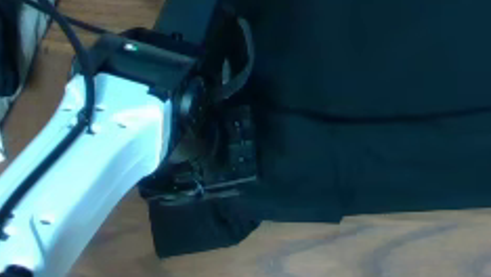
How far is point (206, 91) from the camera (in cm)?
65.1
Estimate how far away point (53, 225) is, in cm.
48.6
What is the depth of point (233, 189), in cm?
79.1
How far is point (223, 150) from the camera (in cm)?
76.1
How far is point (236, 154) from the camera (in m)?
0.78
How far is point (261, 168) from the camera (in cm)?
77.4
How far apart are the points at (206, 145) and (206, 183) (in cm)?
5.8
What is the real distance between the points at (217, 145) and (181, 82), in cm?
14.5
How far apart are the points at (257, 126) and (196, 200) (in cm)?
8.1
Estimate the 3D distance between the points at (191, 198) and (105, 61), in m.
0.21
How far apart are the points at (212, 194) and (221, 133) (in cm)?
5.9
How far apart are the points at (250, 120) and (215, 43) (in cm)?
9.9
